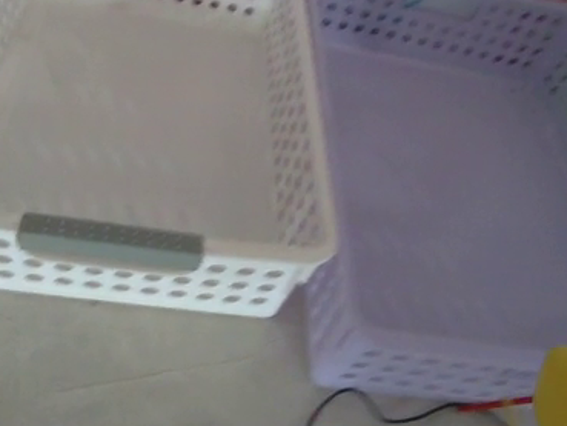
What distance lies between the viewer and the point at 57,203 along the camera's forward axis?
350 millimetres

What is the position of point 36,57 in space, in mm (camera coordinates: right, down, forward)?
(-179, -112, 415)

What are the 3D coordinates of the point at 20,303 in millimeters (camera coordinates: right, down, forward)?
(-138, 48, 312)

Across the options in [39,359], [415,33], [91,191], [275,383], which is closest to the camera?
[39,359]

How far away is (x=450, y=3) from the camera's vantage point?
0.51 meters

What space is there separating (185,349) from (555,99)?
15.77 inches

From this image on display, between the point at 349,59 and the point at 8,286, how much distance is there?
34.0cm

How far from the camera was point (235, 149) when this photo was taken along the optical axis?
41.7 centimetres

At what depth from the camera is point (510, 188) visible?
0.48 metres

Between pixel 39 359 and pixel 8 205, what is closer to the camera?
pixel 39 359

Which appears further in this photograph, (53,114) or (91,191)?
(53,114)

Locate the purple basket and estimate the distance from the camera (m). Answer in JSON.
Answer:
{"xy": [437, 374], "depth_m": 0.313}

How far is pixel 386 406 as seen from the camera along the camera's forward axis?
34.0 cm

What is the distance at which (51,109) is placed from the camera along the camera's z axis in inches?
15.40

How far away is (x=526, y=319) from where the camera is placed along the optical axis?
403 mm

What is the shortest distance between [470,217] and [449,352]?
18.9cm

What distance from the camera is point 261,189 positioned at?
15.80 inches

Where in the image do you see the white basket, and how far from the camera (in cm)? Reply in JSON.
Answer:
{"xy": [108, 243], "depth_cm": 25.3}

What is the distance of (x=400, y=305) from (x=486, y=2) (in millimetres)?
282
